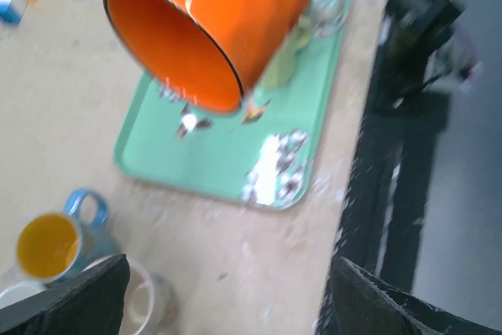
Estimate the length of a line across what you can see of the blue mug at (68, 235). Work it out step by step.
True span ≈ 12.9 cm
Edge pixels: (18, 262), (107, 216)
Apparent span = √((107 - 18)² + (262 - 216)²) = 100 px
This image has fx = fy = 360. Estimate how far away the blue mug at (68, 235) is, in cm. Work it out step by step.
Distance = focal length × true span / apparent span = 360 × 12.9 / 100 = 46.4 cm
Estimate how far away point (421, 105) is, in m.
0.55
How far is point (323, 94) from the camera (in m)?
0.57
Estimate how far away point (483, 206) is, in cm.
49.7
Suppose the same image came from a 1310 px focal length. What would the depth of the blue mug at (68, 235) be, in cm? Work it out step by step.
Distance = focal length × true span / apparent span = 1310 × 12.9 / 100 = 169.0 cm
